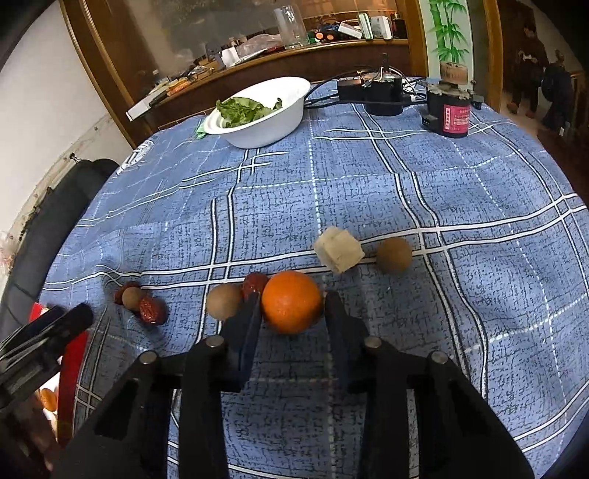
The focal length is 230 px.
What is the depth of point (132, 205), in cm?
29.1
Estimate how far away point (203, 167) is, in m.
0.272
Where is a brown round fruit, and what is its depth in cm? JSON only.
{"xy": [223, 301], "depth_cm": 12.6}
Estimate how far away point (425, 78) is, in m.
0.289
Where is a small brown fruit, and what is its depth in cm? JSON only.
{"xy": [142, 302], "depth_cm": 14.7}
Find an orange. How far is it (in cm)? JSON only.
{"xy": [293, 308], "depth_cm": 10.0}
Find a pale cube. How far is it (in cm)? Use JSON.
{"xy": [339, 249], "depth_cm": 12.2}
